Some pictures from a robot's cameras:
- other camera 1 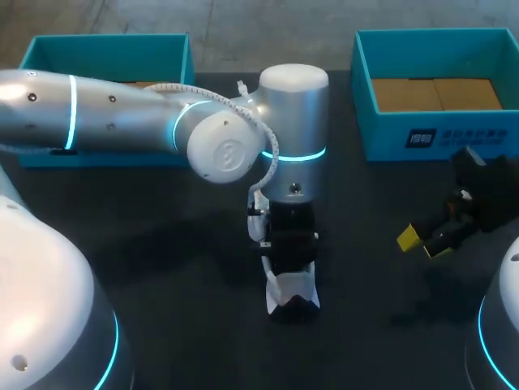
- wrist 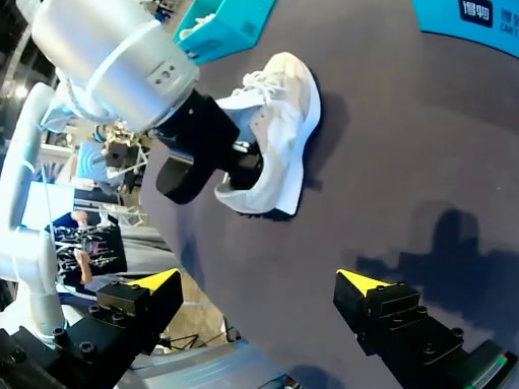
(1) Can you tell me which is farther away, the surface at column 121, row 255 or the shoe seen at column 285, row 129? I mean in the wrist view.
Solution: The surface at column 121, row 255.
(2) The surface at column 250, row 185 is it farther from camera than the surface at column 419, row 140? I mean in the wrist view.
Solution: Yes.
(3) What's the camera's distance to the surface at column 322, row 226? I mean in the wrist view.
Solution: Around 30.1 centimeters.
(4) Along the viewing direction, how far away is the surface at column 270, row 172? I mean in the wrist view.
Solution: Around 28.2 centimeters.
